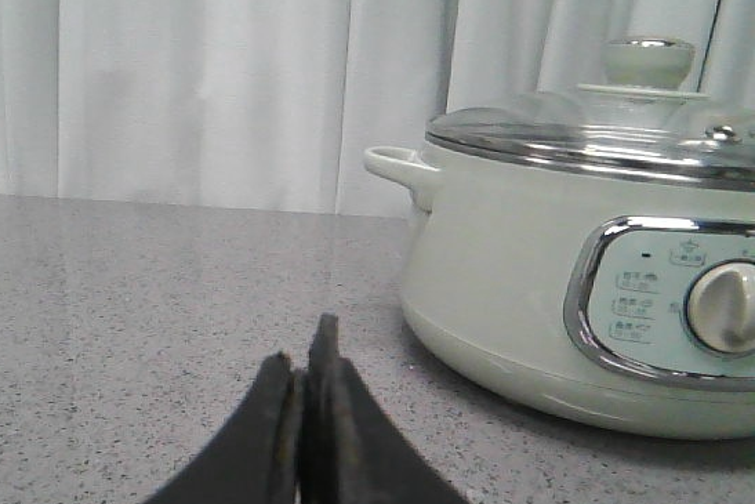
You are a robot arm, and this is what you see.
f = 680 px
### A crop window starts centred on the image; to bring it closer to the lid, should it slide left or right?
Right.

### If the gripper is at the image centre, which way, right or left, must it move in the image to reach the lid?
Right.

